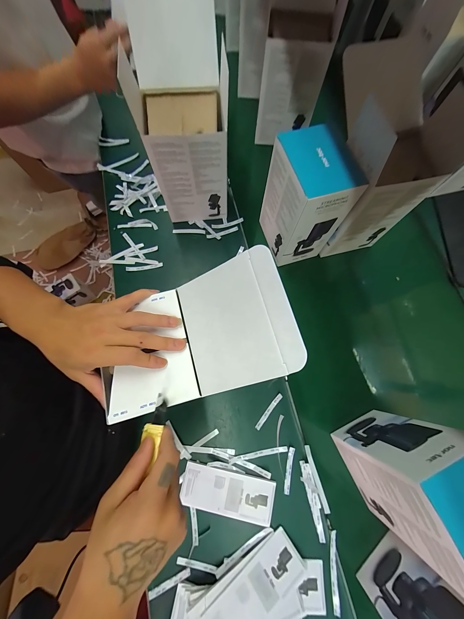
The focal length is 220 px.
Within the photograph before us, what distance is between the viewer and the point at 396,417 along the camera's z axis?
0.41m

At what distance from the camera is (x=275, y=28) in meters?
0.48

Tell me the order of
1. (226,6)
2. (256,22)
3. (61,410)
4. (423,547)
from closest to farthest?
1. (61,410)
2. (423,547)
3. (256,22)
4. (226,6)

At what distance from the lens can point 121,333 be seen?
0.26 m

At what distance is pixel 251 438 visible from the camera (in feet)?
1.52

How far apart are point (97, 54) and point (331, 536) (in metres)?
1.03

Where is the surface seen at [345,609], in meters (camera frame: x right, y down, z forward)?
(0.196, 0.519, 0.384)

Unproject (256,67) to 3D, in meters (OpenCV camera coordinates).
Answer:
(0.071, -0.708, 0.656)

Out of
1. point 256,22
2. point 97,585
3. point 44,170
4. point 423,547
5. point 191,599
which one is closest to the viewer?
point 97,585

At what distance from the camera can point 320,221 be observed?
43.2 cm

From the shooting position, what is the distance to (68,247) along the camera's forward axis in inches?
56.74

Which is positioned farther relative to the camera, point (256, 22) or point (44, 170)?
point (44, 170)

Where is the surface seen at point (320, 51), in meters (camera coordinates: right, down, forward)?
(0.195, -0.567, 0.492)

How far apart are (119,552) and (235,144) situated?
1.16 meters

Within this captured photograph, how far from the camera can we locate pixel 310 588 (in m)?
0.40

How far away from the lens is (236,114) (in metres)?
0.84

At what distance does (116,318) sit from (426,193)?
1.877 ft

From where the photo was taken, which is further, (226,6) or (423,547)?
(226,6)

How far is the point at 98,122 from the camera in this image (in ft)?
2.14

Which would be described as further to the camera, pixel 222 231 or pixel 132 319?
pixel 222 231

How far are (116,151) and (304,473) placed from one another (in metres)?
0.96

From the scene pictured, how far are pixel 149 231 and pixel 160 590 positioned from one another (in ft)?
2.43

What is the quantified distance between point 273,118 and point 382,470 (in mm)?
865
